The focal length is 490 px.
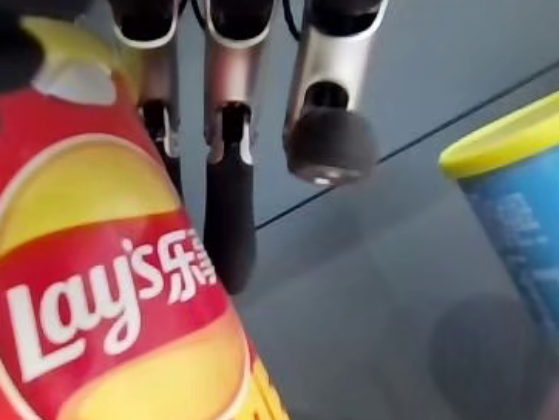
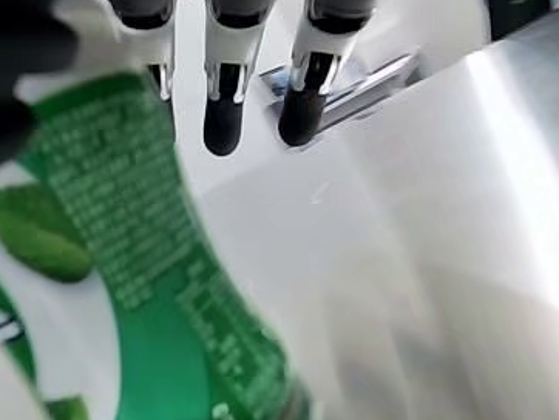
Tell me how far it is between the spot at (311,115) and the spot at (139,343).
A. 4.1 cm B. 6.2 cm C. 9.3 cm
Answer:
C
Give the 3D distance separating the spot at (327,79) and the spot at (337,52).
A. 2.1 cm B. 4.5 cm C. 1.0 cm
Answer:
C
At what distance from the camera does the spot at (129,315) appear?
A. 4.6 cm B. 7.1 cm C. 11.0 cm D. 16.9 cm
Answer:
C
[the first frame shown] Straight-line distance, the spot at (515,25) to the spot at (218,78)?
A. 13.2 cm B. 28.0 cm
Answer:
B
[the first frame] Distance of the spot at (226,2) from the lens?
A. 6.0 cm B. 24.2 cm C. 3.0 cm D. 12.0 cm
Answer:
D
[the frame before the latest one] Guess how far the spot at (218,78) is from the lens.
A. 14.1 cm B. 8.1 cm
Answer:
A
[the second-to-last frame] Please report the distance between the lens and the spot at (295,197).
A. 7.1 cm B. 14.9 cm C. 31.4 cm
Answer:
C
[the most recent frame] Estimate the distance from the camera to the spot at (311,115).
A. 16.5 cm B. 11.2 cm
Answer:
A
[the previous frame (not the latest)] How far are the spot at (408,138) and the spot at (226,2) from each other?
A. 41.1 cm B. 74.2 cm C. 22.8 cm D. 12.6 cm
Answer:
C
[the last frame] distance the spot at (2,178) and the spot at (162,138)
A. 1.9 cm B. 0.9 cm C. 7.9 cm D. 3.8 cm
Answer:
D
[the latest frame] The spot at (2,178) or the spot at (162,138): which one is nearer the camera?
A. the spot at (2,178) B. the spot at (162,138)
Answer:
A
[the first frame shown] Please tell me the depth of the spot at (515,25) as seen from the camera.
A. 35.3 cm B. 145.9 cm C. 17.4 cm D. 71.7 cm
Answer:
A
